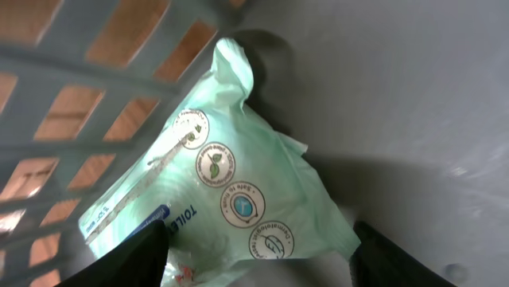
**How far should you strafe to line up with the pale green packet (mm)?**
left: 6 millimetres

